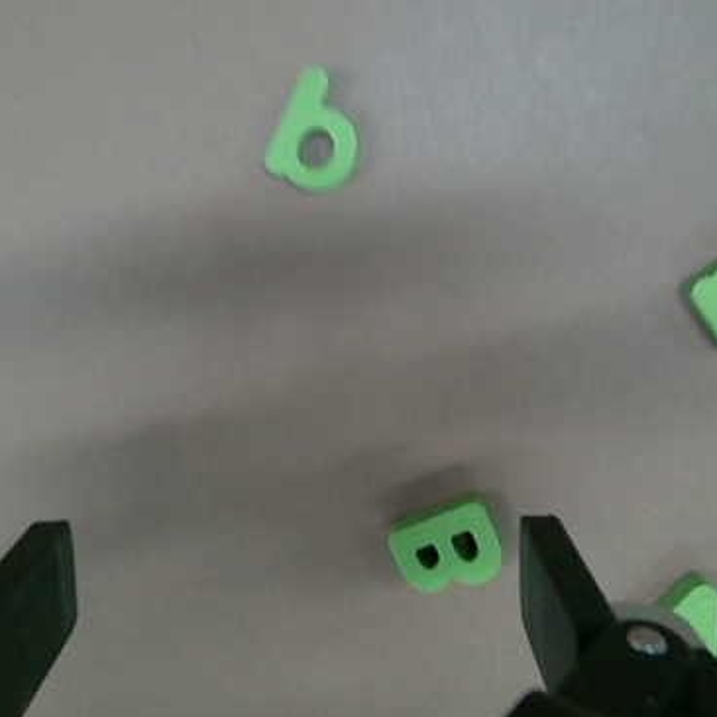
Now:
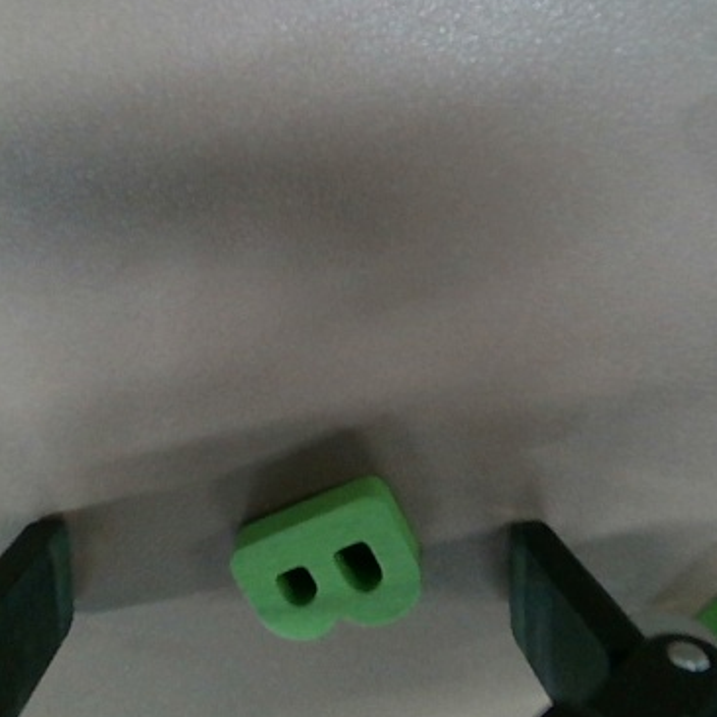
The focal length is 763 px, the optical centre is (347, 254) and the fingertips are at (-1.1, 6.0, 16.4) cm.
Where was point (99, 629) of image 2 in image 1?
[300, 580]
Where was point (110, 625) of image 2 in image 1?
[309, 578]
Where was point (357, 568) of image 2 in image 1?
[463, 547]
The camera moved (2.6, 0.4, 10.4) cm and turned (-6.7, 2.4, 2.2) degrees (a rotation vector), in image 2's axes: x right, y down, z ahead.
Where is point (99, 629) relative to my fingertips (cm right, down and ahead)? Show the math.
Same point in image 1: (300, 580)
Lens distortion: small
Without the rotation = (300, 580) rotated by (6.7, -2.4, -2.2) degrees = (281, 482)
Disparity in x = 281 - 99 = 182 px
Pixels from centre = 281 - 347 = -66 px
Depth = (focal length * move right - pixels from centre * move ahead) / disparity = (763 * 2.6 - (-66) * 10.4) / 182 = (1983.8 - (-686.4)) / 182 = 2670.2 / 182 = 14.7 cm
Right of the camera = (x - centre x) * depth / focal length = (99 - 347) * 14.7 / 763 = -4.8 cm
Down from the camera = (y - centre y) * depth / focal length = (629 - 254) * 14.7 / 763 = 7.2 cm
Offset = (right, down, depth) - fingertips = (-4.8, 7.2, 14.7) - (-1.1, 6.0, 16.4) = (-3.7, 1.2, -1.7) cm
Would the fingertips close on that exact spot? maybe
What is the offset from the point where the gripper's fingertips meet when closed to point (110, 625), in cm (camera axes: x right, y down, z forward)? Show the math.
Same point in image 1: (309, 578)
Lens distortion: small
Without the rotation = (309, 578) rotated by (6.7, -2.4, -2.2) degrees = (289, 480)
Disparity in x = 289 - 110 = 179 px
Pixels from centre = 289 - 347 = -58 px
Depth = (focal length * move right - pixels from centre * move ahead) / disparity = (763 * 2.6 - (-58) * 10.4) / 179 = (1983.8 - (-603.2)) / 179 = 2587 / 179 = 14.5 cm
Right of the camera = (x - centre x) * depth / focal length = (110 - 347) * 14.5 / 763 = -4.5 cm
Down from the camera = (y - centre y) * depth / focal length = (625 - 254) * 14.5 / 763 = 7.1 cm
Offset = (right, down, depth) - fingertips = (-4.5, 7.1, 14.5) - (-1.1, 6.0, 16.4) = (-3.4, 1.1, -1.9) cm
Would the fingertips close on that exact spot? maybe
